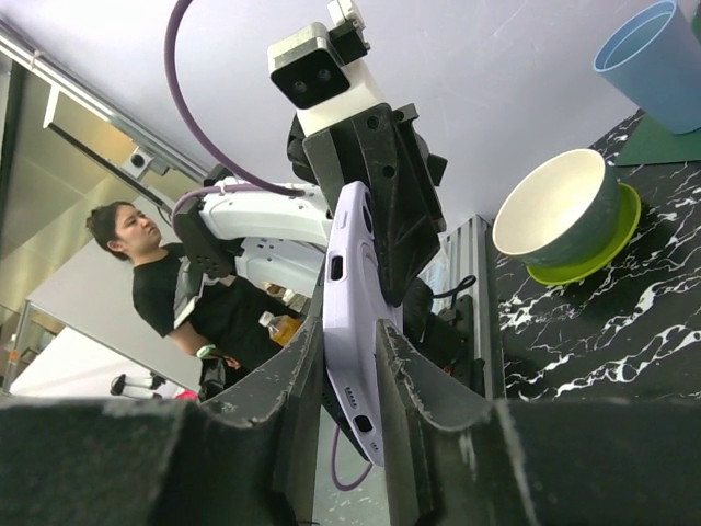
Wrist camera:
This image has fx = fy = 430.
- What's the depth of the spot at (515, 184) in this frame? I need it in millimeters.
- approximately 758 mm
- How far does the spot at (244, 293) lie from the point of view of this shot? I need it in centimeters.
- approximately 174.6 cm
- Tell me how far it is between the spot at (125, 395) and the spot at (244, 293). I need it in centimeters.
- approximately 173.5 cm
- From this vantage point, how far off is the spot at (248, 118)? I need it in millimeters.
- approximately 780 mm
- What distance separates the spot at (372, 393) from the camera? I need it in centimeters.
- approximately 16.2 cm
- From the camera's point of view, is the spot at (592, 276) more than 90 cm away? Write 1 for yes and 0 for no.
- 0
